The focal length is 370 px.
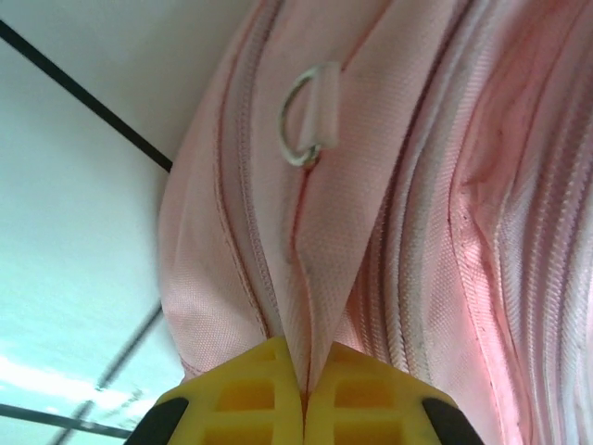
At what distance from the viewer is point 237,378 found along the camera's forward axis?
0.234ft

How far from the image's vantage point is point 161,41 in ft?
0.399

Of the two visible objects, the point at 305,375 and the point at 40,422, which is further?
the point at 40,422

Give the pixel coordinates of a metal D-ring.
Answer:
(306, 125)

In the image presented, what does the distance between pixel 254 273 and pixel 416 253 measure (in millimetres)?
44

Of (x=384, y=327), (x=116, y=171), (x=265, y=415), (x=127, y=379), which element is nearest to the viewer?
(x=265, y=415)

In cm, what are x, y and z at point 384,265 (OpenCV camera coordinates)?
(2.3, 1.0, 9.4)

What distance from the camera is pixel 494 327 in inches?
4.86

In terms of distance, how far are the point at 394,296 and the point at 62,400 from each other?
12.9cm

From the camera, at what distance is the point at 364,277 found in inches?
3.73

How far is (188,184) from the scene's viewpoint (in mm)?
121

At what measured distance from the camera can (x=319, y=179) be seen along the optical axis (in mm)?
76

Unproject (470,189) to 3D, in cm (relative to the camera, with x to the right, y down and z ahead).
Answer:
(5.5, -1.1, 11.4)

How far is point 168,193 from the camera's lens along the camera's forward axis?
0.133 meters

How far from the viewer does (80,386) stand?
0.453ft

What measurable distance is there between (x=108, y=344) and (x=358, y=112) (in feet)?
0.417

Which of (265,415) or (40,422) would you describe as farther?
(40,422)

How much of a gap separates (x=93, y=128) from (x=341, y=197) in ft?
0.296
